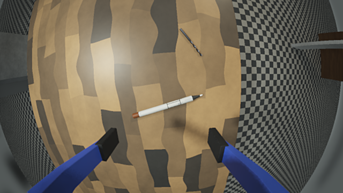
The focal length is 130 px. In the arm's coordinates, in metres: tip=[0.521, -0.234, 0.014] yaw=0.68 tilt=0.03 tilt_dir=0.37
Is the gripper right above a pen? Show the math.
Pen: pixel (165, 106)
Where the gripper would land: (163, 109)
Gap right in the image ≈ 0.002 m
Gap up in the image ≈ 0.006 m
Image right, in the arm's axes = (cos(yaw), sin(yaw)) = (cos(0.68), sin(0.68)) = (0.778, 0.629)
Image up, in the arm's axes = (-sin(yaw), cos(yaw)) = (-0.629, 0.778)
Move = gap right * image right + gap up * image up = 0.002 * (0.778, 0.629) + 0.006 * (-0.629, 0.778) = (-0.002, 0.006) m
Target = tip + move = (0.521, -0.234) + (-0.002, 0.006) = (0.519, -0.228) m
Distance to move = sqrt((-0.002)^2 + 0.006^2) = 0.006 m
Lined up (within 0.02 m)? 0.006 < 0.02, so yes
